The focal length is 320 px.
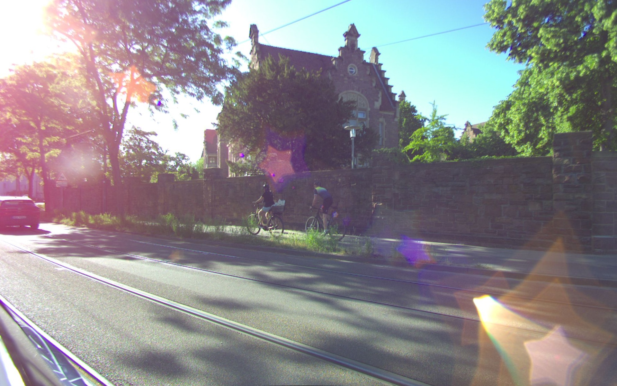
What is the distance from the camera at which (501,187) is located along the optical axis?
8.41 m

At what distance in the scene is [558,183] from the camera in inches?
302

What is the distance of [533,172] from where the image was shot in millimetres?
8063

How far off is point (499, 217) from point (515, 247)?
2.66 feet

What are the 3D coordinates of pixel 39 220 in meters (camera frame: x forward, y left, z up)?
(15.06, 12.40, -1.31)

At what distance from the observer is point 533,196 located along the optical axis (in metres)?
8.02

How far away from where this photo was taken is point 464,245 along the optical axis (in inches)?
343

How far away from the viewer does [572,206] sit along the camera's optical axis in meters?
7.47

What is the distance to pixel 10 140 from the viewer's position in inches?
1283

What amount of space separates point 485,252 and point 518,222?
1.34 m

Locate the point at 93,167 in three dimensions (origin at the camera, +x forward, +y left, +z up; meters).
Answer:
(60.34, 39.50, 4.53)

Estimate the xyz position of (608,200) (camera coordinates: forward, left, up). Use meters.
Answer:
(7.19, -6.84, -0.18)

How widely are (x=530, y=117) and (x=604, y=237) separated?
9.63 m

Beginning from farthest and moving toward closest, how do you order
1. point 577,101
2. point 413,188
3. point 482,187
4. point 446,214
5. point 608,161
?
point 577,101 → point 413,188 → point 446,214 → point 482,187 → point 608,161

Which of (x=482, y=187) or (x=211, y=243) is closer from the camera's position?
(x=482, y=187)

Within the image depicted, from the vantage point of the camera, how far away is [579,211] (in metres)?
7.41

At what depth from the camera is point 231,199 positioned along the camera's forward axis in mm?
15340

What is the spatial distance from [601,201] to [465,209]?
2.80 meters

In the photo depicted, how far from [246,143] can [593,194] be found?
16380 mm

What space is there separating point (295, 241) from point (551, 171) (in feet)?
21.8

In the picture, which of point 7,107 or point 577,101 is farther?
point 7,107

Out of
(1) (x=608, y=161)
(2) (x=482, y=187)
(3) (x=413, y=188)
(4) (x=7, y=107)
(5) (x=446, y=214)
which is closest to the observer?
(1) (x=608, y=161)

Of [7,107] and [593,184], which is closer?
[593,184]
